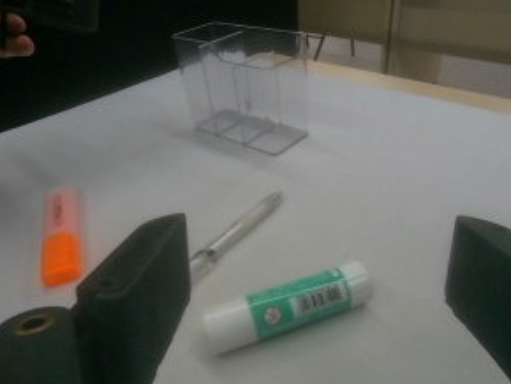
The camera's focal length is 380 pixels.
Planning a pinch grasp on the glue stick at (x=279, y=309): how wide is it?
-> 0.9 in
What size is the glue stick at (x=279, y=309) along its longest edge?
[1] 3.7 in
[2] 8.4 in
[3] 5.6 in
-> [1]
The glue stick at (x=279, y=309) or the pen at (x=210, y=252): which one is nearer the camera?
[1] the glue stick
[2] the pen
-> [1]
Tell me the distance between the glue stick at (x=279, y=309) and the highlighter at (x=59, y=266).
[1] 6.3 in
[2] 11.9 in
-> [1]
